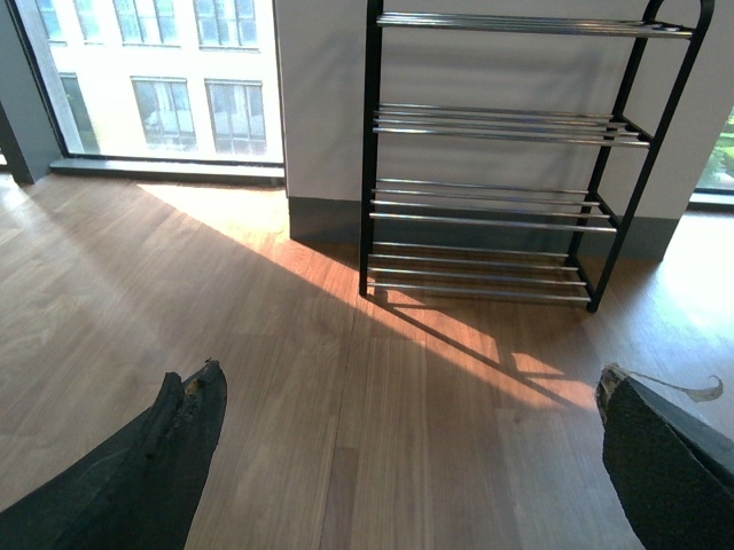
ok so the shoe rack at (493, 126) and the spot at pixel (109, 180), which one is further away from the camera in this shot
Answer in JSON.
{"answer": "spot at pixel (109, 180)"}

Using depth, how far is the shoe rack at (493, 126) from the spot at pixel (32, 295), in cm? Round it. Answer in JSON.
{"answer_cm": 105}

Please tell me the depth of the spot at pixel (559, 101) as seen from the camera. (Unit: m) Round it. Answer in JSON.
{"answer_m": 0.95}

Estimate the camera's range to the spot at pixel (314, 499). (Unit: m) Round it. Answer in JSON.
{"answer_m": 0.61}

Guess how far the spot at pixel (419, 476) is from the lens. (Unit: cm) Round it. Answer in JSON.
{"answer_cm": 63}

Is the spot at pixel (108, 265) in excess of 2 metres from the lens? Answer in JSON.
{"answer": false}

